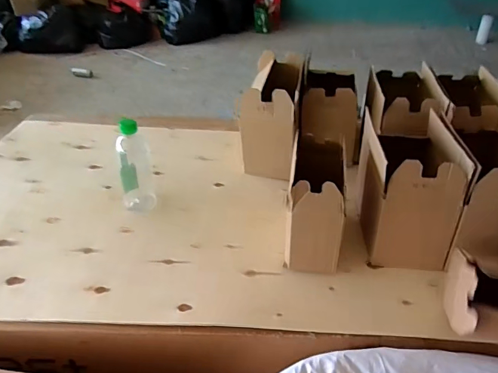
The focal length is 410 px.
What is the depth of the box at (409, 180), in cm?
77.9
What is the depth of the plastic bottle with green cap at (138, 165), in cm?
84.4
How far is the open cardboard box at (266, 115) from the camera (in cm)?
100.5
